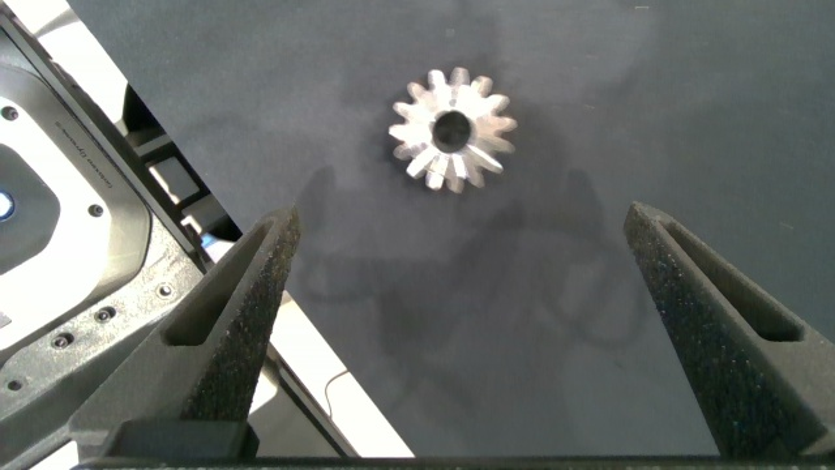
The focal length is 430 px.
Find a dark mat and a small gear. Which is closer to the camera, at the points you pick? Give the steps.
Dark mat: at (613, 156), depth ~ 16.9 cm
Small gear: at (452, 128), depth ~ 14.9 cm
Depths: 14.9 < 16.9
Closer: small gear
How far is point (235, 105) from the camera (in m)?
0.171
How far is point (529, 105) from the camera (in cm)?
16.4
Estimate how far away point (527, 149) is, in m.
0.171
